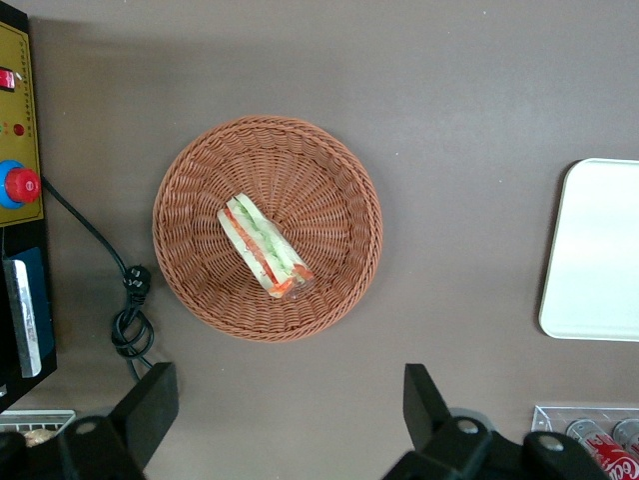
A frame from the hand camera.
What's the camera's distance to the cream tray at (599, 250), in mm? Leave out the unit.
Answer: 555
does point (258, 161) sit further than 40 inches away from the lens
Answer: no
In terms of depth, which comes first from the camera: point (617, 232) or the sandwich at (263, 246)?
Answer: sandwich at (263, 246)
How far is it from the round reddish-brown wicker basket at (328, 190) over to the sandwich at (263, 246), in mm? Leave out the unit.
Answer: 128
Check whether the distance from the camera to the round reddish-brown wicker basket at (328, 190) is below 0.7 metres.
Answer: yes
